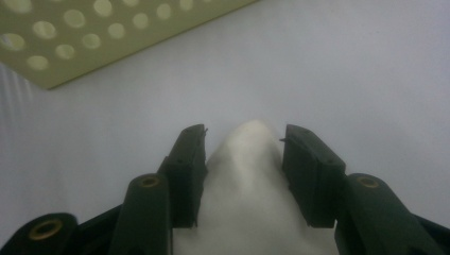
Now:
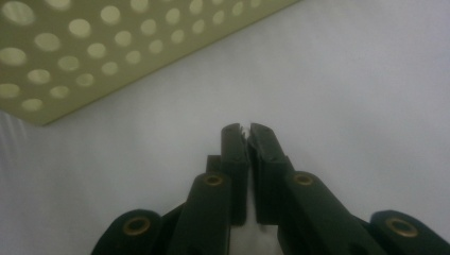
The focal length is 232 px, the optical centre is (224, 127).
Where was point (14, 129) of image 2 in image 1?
[21, 92]
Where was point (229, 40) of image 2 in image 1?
[239, 13]
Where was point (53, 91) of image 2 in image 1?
[59, 50]
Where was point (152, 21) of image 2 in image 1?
out of view
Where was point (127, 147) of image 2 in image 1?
[131, 111]
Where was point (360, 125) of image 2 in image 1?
[375, 98]
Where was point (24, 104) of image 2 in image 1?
[30, 62]
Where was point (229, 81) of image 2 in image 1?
[238, 51]
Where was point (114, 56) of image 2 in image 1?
[120, 17]
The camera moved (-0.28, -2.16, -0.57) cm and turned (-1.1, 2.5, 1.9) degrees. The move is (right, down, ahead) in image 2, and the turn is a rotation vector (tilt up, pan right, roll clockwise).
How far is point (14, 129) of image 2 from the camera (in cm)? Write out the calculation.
Match in image 1: (21, 92)
Lens distortion: small
Without the rotation = (21, 92) rotated by (1.1, -2.5, -1.9) degrees = (1, 93)
Disparity in y = 93 - 129 = -36 px
Pixels from centre = 93 - 127 = -34 px
Depth = (focal length × move down - pixels from centre × move ahead) / disparity = (232 × (-2.16) - (-34) × (-0.57)) / (-36) = (-501.12 - 19.38) / (-36) = -520.5 / (-36) = 14.5 cm
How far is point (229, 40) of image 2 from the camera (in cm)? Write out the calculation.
Match in image 1: (239, 13)
Lens distortion: small
Without the rotation = (239, 13) rotated by (1.1, -2.5, -1.9) degrees = (225, 7)
Disparity in y = 7 - 40 = -33 px
Pixels from centre = 7 - 127 = -120 px
Depth = (focal length × move down - pixels from centre × move ahead) / disparity = (232 × (-2.16) - (-120) × (-0.57)) / (-33) = (-501.12 - 68.4) / (-33) = -569.52 / (-33) = 17.3 cm
